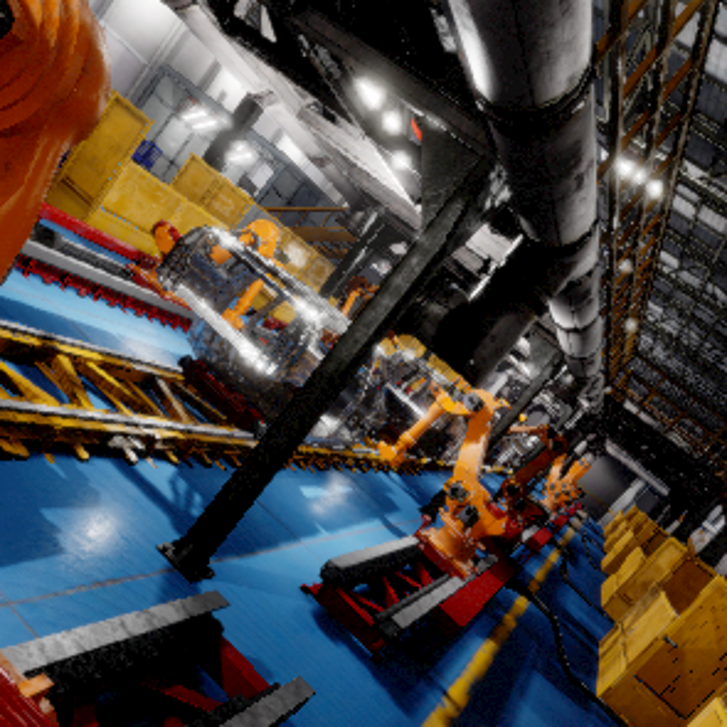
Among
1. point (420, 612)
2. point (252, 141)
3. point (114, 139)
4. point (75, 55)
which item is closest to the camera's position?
point (75, 55)

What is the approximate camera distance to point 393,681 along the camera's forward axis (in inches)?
241

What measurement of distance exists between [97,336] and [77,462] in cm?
349

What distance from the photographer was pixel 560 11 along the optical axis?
9.43ft

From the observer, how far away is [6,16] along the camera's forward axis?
1480 millimetres

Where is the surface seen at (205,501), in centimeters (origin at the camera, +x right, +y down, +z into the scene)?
(-139, 123, 673)

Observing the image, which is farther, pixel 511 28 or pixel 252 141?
pixel 252 141

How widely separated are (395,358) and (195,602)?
452 inches

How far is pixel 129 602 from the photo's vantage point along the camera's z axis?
14.7 ft

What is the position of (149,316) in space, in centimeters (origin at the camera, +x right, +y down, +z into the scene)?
(-313, -62, 1139)

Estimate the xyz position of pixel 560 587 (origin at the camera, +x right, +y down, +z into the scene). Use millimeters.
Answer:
(4084, 4756, 16289)

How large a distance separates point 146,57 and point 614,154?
1375 inches

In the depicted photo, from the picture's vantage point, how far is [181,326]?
1224 cm

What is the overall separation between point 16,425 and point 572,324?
5263 millimetres

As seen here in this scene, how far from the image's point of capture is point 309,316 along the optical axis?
7.47 m

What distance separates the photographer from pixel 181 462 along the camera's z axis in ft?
23.5

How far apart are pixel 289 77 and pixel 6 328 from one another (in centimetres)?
369

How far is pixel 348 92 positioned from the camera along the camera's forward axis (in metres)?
7.04

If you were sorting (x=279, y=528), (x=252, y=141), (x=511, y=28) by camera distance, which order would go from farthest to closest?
(x=252, y=141) > (x=279, y=528) > (x=511, y=28)

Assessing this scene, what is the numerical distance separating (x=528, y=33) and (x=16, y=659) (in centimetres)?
295

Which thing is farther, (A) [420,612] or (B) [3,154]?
(A) [420,612]

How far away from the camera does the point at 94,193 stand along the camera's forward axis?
44.8 ft
